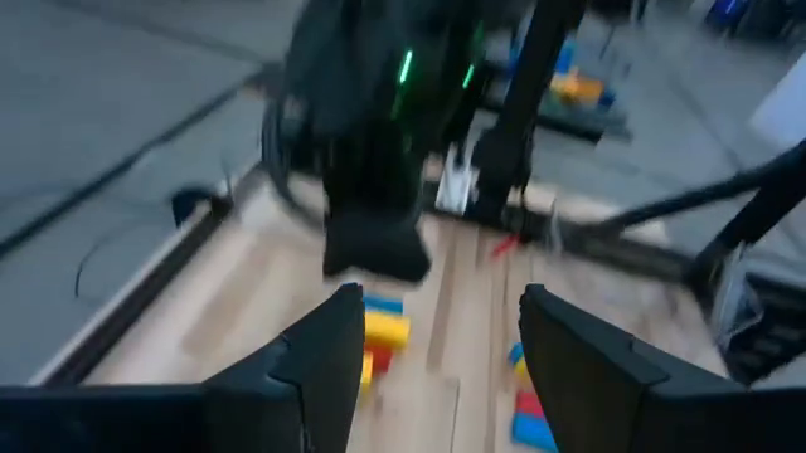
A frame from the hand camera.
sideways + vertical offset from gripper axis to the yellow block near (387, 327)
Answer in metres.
0.033 metres to the left / 0.207 metres down

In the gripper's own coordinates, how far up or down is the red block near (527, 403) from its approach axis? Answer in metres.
0.277 metres down

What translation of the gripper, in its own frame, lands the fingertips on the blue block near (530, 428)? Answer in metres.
0.119 metres to the right / 0.285 metres down / 0.232 metres forward

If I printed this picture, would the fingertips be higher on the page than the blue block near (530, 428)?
Yep

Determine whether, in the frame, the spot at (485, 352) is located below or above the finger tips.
Below

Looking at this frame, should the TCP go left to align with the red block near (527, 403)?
Nope

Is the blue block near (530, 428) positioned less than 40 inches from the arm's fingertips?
Yep

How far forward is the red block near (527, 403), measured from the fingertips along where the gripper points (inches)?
About 10.2 inches

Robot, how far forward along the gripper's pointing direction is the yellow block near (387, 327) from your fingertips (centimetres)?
About 30.2 centimetres

